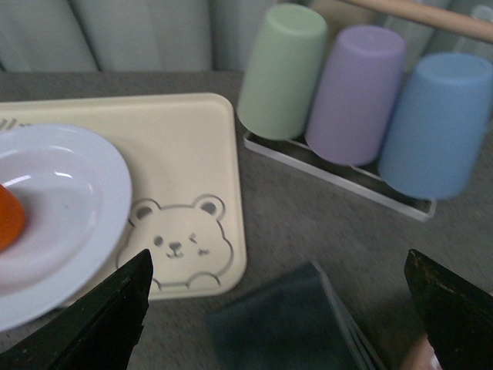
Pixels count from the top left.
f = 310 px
If this photo were flipped left to right, which half would the plate @ (67,176) appear in, left or right?
[a] right [b] left
Answer: [a]
Which thirds line would the plate @ (67,176) have to cross the centre of the frame to reach: right or left?
[a] left [b] right
Answer: [b]
Scanning the camera image from right to left, does the orange @ (12,219) show up later than the gripper?
[a] no [b] yes
Answer: [b]
From the camera's view, which side of the gripper is the orange @ (12,219) on, right or left?
[a] left [b] right
Answer: [a]
